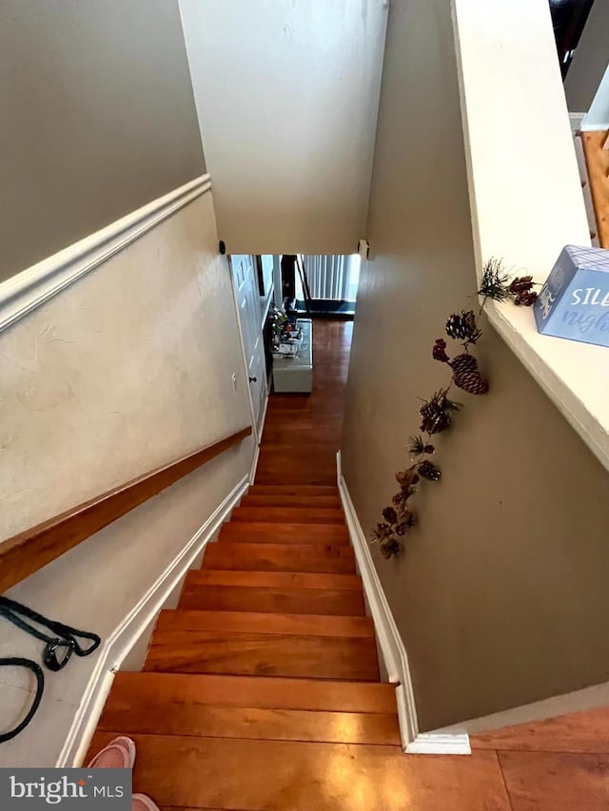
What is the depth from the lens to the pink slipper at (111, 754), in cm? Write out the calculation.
Edges: (88, 764), (134, 764)
Actual size parallel to the image plane ≈ 11.9 cm
Size in the image = 134 - 88 = 46 px
Focal length ≈ 390 px
Distance from the camera = focal length × actual size / size in the image = 390 × 11.9 / 46 = 100.9 cm
